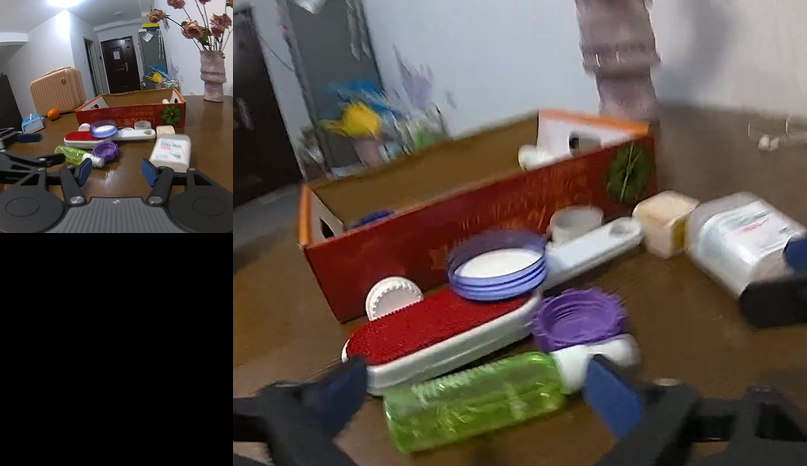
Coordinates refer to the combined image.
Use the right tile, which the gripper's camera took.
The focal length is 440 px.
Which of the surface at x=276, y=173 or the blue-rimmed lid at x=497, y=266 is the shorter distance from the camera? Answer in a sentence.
Of the surface at x=276, y=173 and the blue-rimmed lid at x=497, y=266, the shallower in depth is the blue-rimmed lid at x=497, y=266.
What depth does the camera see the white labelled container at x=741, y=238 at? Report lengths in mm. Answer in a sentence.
From the lens, the white labelled container at x=741, y=238 is about 247 mm away.
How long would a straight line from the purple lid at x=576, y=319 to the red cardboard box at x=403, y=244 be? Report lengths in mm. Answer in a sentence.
As the crow flies, the purple lid at x=576, y=319 to the red cardboard box at x=403, y=244 is 147 mm.
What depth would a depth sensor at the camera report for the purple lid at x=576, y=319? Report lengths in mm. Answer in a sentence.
Seen from the camera, the purple lid at x=576, y=319 lies at a depth of 246 mm.
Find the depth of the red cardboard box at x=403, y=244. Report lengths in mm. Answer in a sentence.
The red cardboard box at x=403, y=244 has a depth from the camera of 319 mm.
